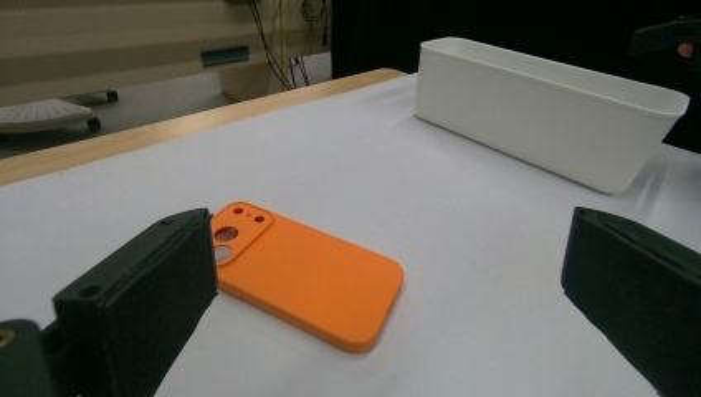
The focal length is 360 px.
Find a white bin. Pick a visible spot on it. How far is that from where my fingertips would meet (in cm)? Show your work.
Where the fingertips would meet: at (381, 222), depth ≈ 11.4 cm
White bin: at (546, 116), depth ≈ 37.4 cm
Ahead = object depth - fingertip depth = 37.4 - 11.4 = 26.0 cm
Right of the fingertips ≈ 19.5 cm
Down from the fingertips ≈ -9.3 cm
Straight-line distance = √(ahead² + right² + down²) = √(26.0² + 19.5² + (-9.3)²) = 33.8 cm
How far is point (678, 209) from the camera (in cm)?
36.1
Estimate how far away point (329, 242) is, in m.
0.27
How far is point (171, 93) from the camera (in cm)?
201.9
